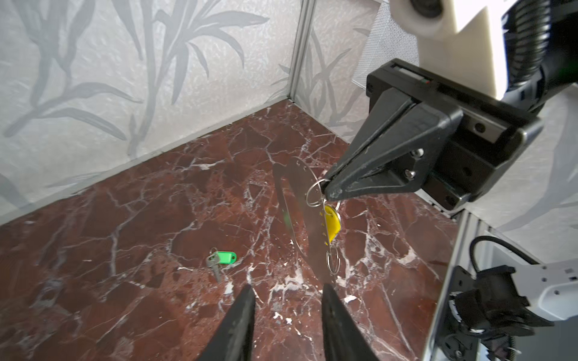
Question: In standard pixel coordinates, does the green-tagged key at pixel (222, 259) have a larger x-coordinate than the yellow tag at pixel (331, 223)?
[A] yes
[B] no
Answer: [B]

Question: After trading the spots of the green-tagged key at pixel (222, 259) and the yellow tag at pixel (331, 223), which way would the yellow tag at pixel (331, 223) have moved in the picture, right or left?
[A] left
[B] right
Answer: [A]

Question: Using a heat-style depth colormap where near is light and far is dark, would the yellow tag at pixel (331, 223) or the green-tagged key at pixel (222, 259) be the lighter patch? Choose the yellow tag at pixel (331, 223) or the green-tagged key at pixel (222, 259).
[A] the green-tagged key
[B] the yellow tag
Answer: [B]

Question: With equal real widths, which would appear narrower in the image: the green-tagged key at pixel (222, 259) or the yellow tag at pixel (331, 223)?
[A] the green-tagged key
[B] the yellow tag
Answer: [A]

